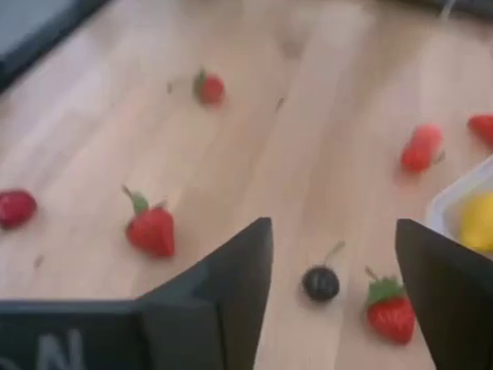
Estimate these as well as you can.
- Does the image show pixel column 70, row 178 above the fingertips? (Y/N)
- Y.
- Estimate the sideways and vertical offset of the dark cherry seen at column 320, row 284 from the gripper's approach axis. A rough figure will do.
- Go 1 centimetre right and 9 centimetres down.
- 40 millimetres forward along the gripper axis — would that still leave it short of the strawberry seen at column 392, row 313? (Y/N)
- Y
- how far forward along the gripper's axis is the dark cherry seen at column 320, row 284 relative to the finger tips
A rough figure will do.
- Around 9 centimetres to go.
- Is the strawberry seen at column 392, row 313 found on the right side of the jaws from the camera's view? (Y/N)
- Y
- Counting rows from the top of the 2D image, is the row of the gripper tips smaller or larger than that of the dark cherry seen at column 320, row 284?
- The row number is smaller for the gripper tips.
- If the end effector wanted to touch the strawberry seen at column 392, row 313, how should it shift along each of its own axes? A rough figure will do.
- Shift 5 centimetres right, 10 centimetres down and 8 centimetres forward.
